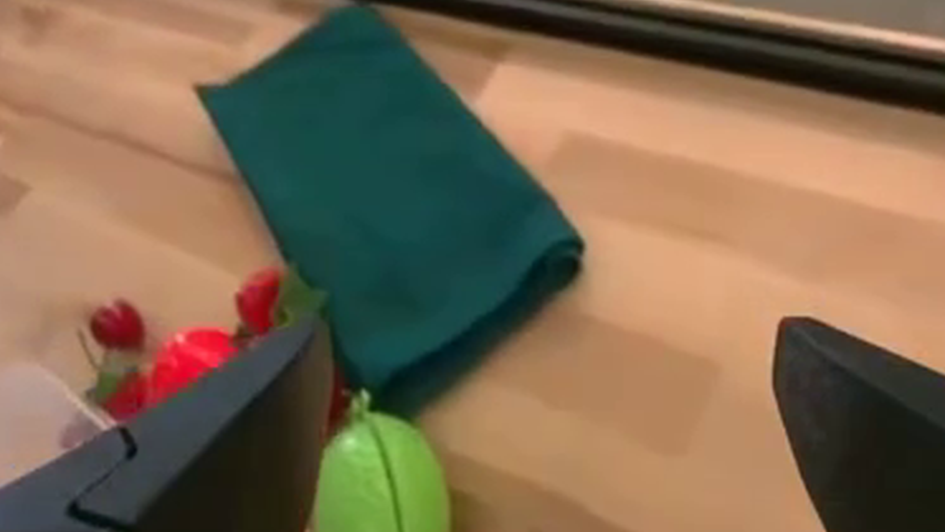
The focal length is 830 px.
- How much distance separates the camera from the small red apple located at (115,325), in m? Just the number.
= 0.399
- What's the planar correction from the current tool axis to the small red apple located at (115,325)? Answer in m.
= 0.198 to the left, 0.135 down
